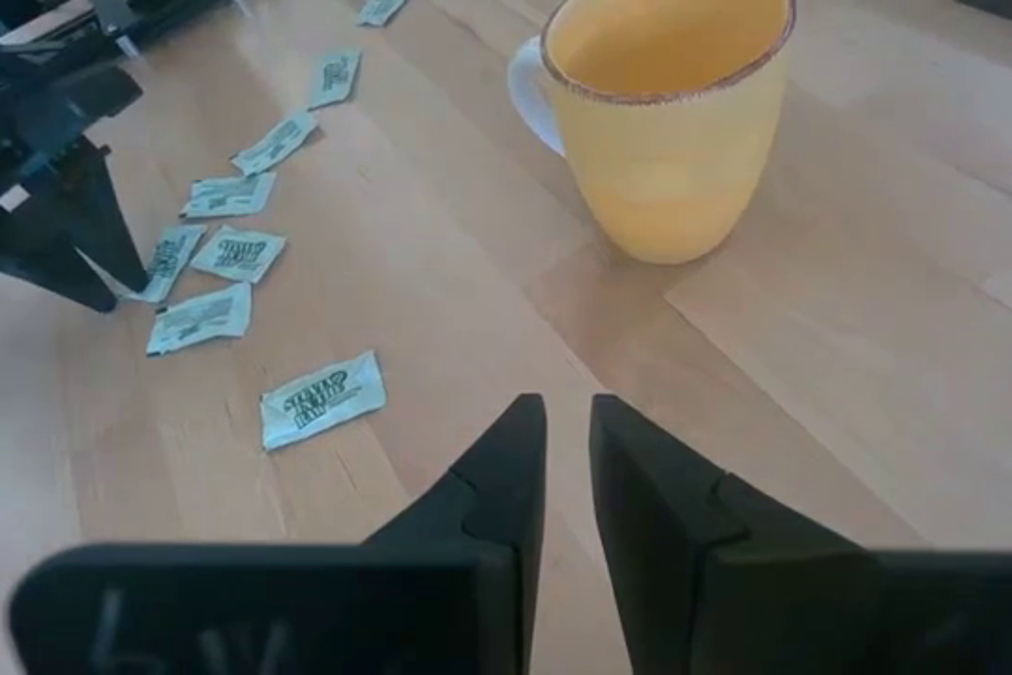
- A list sorted from nearest to farthest from the camera puts the lone packet at x=323, y=398 before the orange mug. Is that order wrong or correct?
= wrong
- If the orange mug got shoved away from the lone packet at x=323, y=398, would it move to the right from the camera's view?
= yes
- If the rule is 'grab the lone packet at x=323, y=398 unless it is farther from the camera than the orange mug', should the lone packet at x=323, y=398 be grabbed?
= no
- Which half of the picture would contain the orange mug, left or right, after a flip that keeps the left and right edges where they are?
= right
- To set a cup down as far from the lone packet at x=323, y=398 as possible, which side of the image should it go on, right or left?
= right
